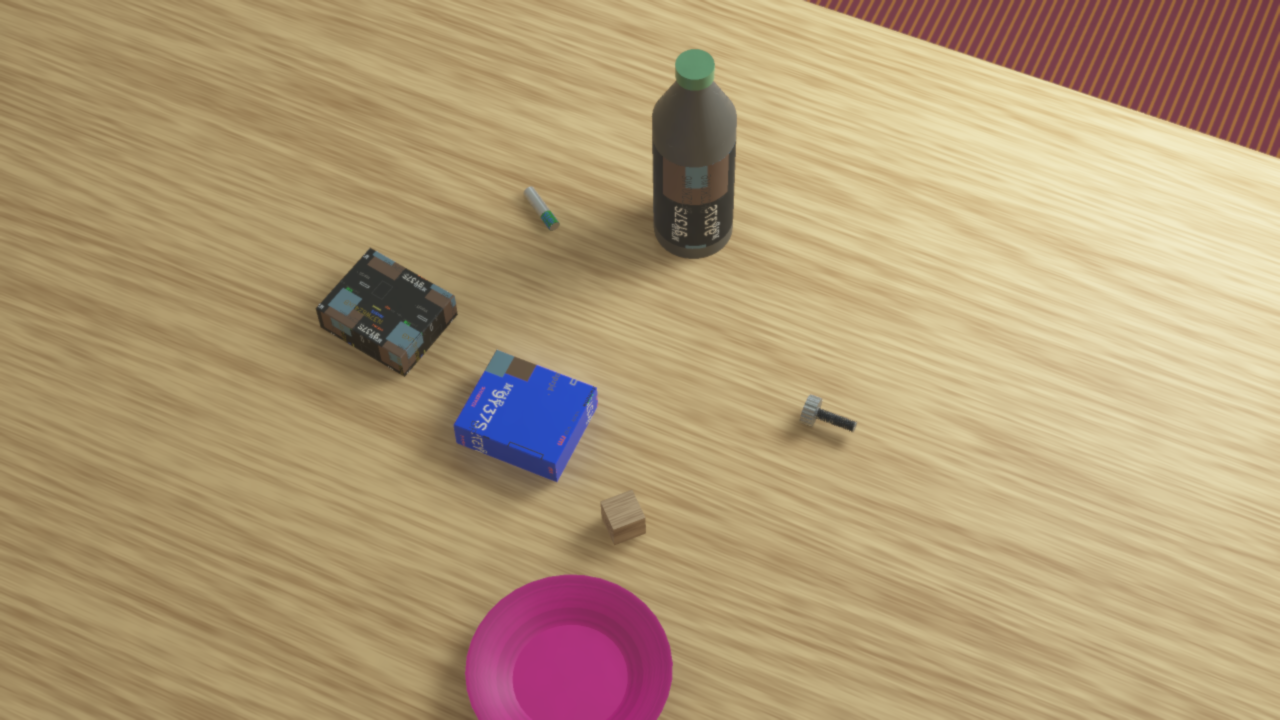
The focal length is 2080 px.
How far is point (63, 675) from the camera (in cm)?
153.9
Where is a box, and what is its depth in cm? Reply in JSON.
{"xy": [526, 415], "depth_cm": 161.7}
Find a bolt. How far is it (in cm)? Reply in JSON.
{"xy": [823, 415], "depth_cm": 162.9}
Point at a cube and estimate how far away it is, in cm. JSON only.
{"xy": [623, 517], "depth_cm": 157.2}
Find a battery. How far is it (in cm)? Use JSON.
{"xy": [541, 208], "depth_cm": 174.5}
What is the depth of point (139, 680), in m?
1.536
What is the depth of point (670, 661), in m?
1.514
